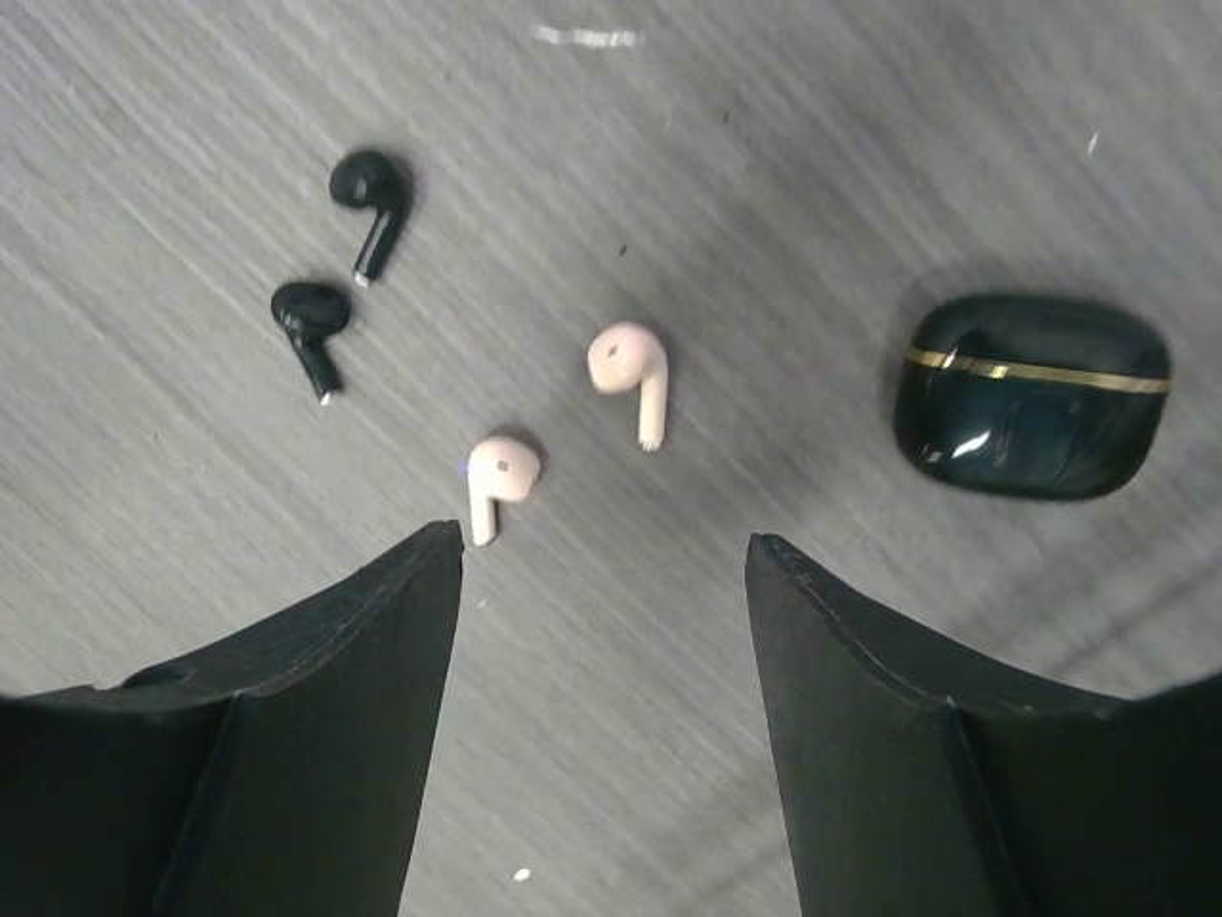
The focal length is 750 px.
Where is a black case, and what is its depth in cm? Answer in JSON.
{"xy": [1033, 396], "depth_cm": 15.4}
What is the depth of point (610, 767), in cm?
22.2
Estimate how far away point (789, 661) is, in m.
0.109
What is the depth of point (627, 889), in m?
0.234
